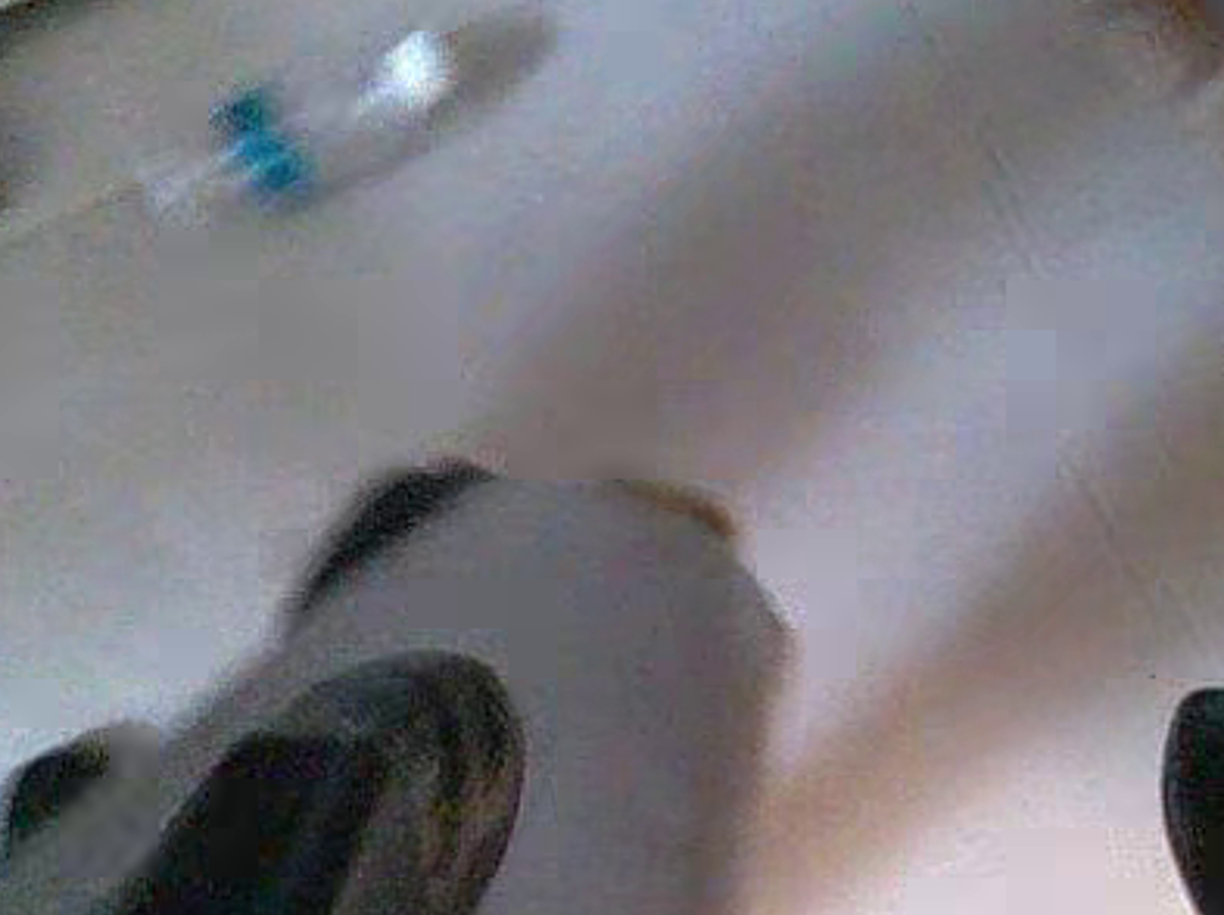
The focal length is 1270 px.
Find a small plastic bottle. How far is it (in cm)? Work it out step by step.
Position in the image: (297, 144)
Opposite edges: (145, 191), (449, 88)
Apparent size = √((449 - 145)² + (191 - 88)²) = 321 px
Real size ≈ 14.6 cm
Distance from the camera = focal length · real size / apparent size = 1270 · 14.6 / 321 = 57.8 cm
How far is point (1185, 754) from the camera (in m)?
0.10
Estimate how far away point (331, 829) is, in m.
0.07
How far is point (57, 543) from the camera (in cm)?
57.5
